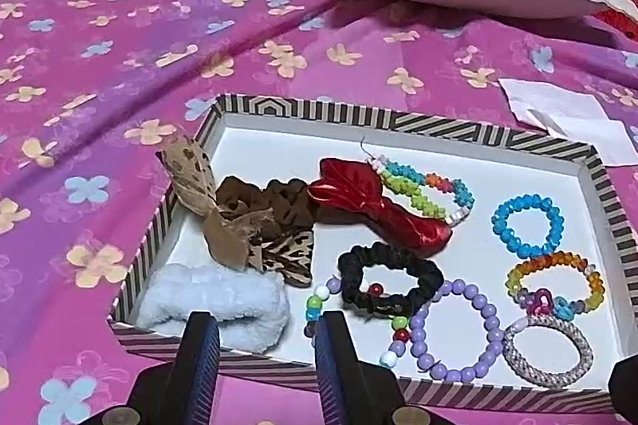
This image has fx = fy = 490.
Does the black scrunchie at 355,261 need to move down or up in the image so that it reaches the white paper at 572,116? up
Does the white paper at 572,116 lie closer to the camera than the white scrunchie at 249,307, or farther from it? farther
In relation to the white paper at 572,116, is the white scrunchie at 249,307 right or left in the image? left
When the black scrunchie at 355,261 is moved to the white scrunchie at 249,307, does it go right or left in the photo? left
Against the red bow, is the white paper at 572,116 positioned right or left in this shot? right
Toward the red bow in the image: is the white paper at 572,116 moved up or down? down
